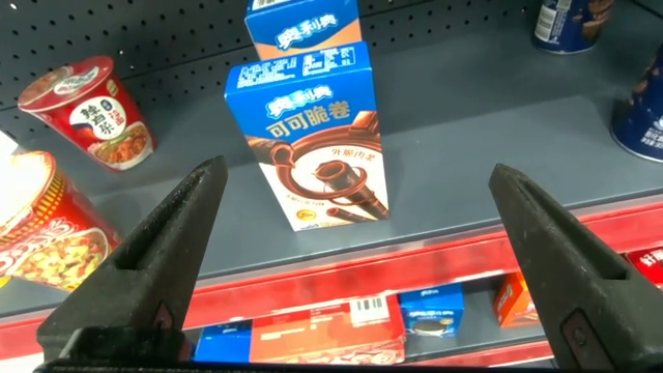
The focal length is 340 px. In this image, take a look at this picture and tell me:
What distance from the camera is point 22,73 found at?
0.434 m

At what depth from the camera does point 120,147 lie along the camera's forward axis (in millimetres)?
388

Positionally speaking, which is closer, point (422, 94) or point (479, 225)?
point (479, 225)

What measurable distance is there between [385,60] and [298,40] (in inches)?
8.30

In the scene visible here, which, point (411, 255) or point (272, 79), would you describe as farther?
point (411, 255)

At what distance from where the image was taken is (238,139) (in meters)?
0.411

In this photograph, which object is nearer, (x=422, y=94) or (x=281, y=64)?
(x=281, y=64)

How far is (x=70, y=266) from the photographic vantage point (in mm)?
287

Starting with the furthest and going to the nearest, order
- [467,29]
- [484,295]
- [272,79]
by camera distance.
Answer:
[484,295], [467,29], [272,79]

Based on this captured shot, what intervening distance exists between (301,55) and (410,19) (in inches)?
11.71

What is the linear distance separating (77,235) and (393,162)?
0.283 m

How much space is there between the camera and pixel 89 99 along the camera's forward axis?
34.2 centimetres

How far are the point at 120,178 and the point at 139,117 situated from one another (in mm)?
75

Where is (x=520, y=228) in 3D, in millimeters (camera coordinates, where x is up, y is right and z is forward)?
(-11, 60, 108)

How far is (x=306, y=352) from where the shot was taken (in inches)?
20.01

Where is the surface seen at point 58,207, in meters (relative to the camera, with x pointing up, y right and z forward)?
(-0.011, -0.205, 0.258)

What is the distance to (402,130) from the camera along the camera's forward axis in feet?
1.215

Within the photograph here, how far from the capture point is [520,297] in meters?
0.506

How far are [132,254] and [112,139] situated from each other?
1.184 ft

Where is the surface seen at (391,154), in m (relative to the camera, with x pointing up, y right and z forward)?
(0.039, 0.061, 0.351)

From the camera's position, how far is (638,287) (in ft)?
0.249

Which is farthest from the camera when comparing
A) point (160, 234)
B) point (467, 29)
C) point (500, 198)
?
point (467, 29)
